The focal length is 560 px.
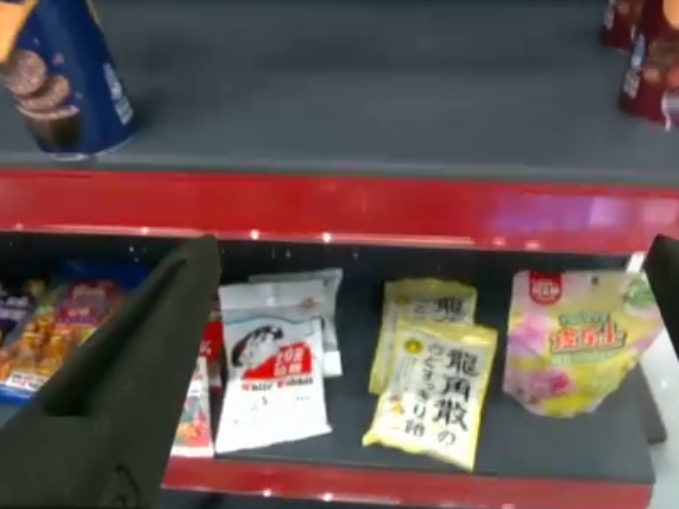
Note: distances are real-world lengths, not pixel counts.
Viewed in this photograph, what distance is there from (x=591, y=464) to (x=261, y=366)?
0.416 m

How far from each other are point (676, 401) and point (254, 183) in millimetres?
1223

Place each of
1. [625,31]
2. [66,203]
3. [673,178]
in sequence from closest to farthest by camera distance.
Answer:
[673,178], [66,203], [625,31]

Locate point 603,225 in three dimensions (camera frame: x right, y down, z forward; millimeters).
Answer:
(161, -17, 327)

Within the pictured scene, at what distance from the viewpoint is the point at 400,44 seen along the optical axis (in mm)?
483

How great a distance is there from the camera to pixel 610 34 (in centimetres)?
44.6

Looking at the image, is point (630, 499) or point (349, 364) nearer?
point (630, 499)

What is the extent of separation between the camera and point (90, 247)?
35.05 inches

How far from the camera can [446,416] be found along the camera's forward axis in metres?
0.659

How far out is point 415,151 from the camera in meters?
0.348

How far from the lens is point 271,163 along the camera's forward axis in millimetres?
347

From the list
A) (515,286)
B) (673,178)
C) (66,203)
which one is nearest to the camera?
(673,178)

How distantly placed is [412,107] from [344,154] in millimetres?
77

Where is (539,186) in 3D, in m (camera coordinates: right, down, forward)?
(0.118, -0.040, 0.323)

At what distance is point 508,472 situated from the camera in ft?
2.053

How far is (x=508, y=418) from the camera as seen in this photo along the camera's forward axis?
2.212ft

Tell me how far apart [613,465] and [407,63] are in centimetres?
51.2

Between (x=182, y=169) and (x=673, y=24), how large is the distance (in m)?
0.304

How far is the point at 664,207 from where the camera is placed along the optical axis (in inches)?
12.53

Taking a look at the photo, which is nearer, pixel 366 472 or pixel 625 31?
pixel 625 31

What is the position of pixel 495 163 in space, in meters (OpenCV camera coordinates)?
(0.095, -0.055, 0.333)

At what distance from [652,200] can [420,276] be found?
52.9cm

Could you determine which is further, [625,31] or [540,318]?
[540,318]
